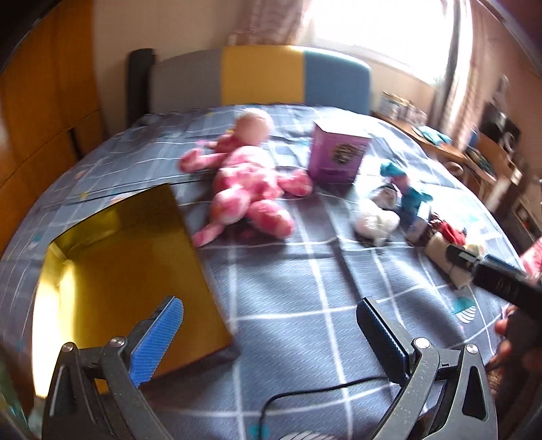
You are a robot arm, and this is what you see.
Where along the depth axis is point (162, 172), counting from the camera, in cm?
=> 42.3 cm.
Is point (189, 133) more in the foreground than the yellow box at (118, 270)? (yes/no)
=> No.
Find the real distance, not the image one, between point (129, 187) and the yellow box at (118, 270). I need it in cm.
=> 23.9 cm.
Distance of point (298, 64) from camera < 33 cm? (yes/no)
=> No.
